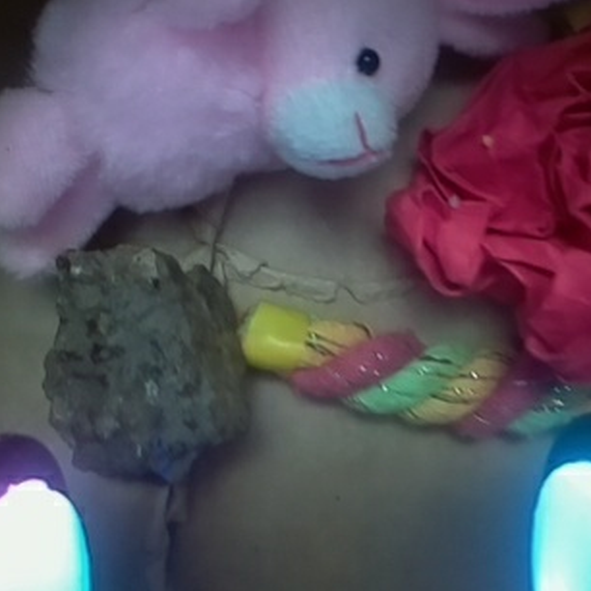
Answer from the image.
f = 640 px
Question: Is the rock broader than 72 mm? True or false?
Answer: False

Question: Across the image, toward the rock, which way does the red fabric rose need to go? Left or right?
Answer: Left

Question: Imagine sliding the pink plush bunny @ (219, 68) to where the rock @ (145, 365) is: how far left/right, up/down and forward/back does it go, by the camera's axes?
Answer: 12 mm left; 43 mm down; 8 mm forward

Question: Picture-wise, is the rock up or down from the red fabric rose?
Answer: Down

